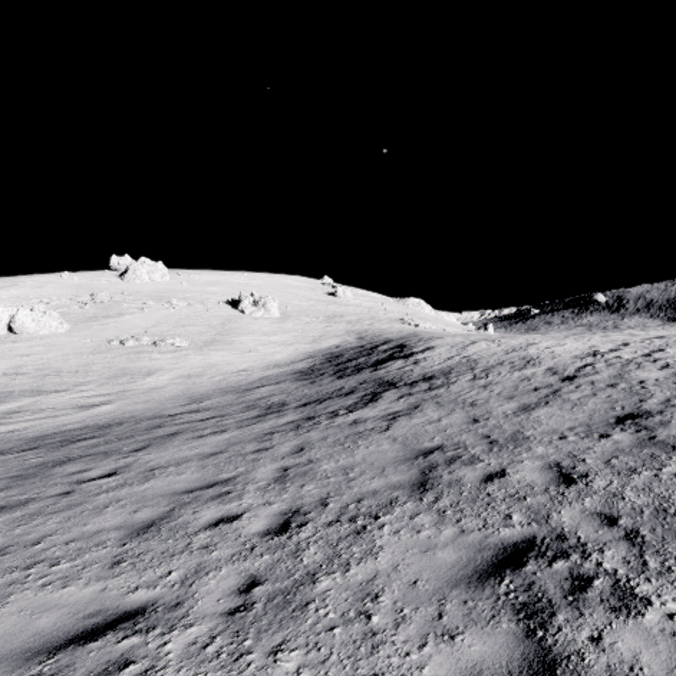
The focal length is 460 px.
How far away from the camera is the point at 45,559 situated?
20.9 ft

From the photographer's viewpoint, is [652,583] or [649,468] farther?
[649,468]

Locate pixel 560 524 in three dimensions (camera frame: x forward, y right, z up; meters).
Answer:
(5.22, 2.62, -2.19)

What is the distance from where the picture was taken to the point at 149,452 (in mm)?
12191

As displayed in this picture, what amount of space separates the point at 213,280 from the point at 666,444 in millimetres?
76342

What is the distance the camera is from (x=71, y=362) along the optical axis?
36.1 metres

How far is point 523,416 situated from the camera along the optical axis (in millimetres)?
10331

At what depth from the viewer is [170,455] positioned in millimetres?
11552

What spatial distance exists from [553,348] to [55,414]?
24.0 meters

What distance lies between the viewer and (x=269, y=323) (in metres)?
56.0

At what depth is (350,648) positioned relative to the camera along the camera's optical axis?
150 inches

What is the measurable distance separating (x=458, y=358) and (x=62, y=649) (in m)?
20.1

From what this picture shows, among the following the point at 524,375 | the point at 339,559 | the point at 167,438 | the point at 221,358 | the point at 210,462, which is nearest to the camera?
the point at 339,559

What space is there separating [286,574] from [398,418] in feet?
24.2

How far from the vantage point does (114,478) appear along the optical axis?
395 inches

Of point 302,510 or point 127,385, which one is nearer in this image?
point 302,510

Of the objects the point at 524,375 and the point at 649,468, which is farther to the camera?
the point at 524,375

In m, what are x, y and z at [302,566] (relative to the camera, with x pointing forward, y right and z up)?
(5.28, -0.38, -2.59)

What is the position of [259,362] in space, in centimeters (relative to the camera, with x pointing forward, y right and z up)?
(3873, -638, -207)

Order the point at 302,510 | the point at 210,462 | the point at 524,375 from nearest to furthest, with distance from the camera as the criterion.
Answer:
the point at 302,510 < the point at 210,462 < the point at 524,375

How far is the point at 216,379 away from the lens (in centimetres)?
3169

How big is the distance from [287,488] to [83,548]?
2.98m

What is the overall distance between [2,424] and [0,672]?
20920mm
